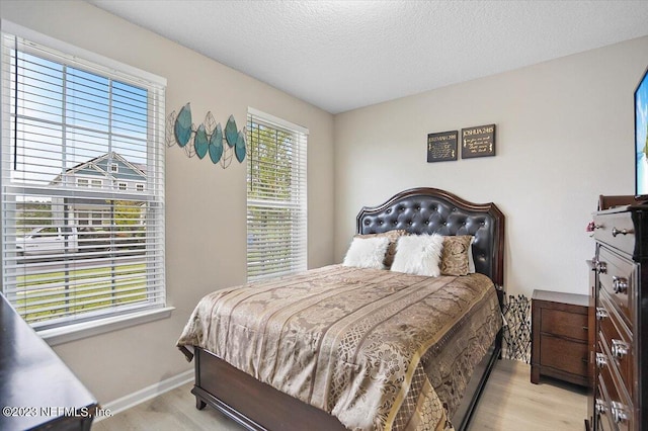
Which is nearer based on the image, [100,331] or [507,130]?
[100,331]

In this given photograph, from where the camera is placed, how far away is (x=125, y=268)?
2.15 meters

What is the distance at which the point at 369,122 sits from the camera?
3.80 m

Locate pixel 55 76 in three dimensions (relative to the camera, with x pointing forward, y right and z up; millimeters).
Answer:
(1858, -1665, 862)

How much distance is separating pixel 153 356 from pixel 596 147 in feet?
12.6

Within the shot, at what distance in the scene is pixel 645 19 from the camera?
208 centimetres

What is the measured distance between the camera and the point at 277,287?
2.11 m

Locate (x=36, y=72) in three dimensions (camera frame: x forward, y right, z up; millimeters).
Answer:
(1790, -1712, 855)

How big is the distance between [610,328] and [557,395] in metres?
1.61

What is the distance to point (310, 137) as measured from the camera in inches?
147

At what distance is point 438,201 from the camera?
3.19 meters

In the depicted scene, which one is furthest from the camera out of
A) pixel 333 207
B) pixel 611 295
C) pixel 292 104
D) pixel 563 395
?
pixel 333 207

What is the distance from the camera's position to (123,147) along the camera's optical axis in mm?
2146

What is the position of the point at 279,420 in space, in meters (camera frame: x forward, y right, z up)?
(1.54, -0.23, -1.06)

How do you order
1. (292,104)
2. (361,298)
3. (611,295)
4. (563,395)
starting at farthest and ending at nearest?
1. (292,104)
2. (563,395)
3. (361,298)
4. (611,295)

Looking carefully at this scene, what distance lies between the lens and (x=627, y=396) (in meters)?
0.81

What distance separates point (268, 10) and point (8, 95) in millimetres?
1608

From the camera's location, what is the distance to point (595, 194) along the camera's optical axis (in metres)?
2.44

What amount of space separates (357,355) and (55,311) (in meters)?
1.90

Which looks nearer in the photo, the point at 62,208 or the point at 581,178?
the point at 62,208

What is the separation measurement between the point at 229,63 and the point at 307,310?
2335 mm

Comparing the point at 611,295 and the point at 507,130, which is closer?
the point at 611,295

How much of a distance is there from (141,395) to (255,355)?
1214 mm
